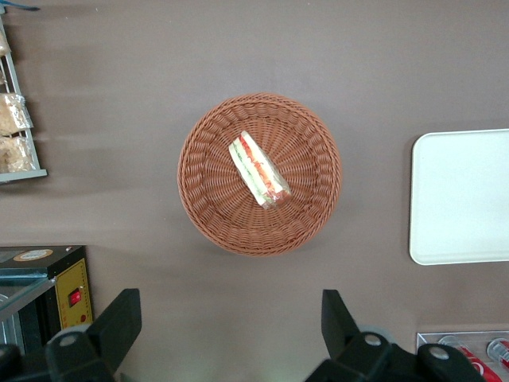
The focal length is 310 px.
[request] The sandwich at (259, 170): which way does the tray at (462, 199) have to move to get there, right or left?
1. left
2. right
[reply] 1. left
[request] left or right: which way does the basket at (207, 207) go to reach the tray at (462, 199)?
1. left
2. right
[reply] 2. right
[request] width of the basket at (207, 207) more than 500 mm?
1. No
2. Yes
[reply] 1. No
